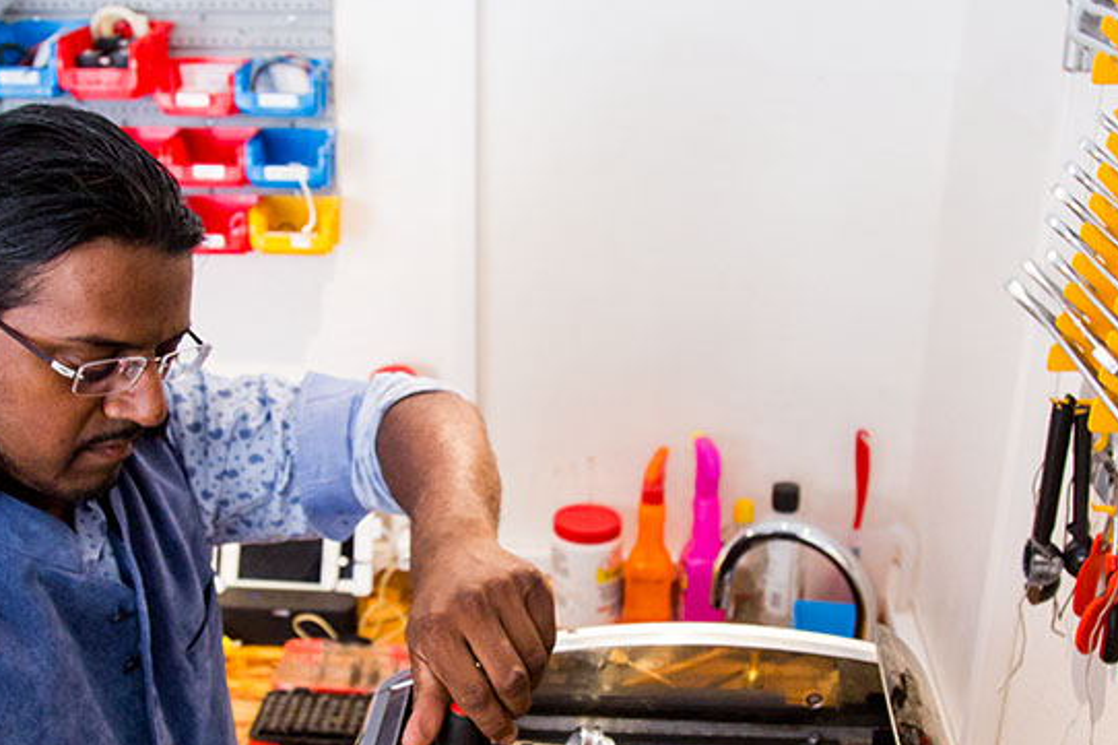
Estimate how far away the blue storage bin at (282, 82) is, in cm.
271.1
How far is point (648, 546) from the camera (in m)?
2.914
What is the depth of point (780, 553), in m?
2.721
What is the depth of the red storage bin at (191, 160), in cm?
283.8
